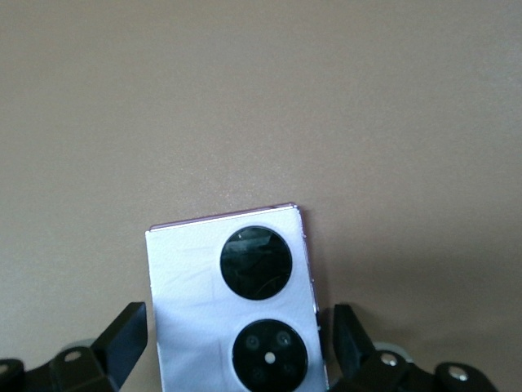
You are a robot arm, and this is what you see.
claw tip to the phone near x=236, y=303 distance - 0.029 m.
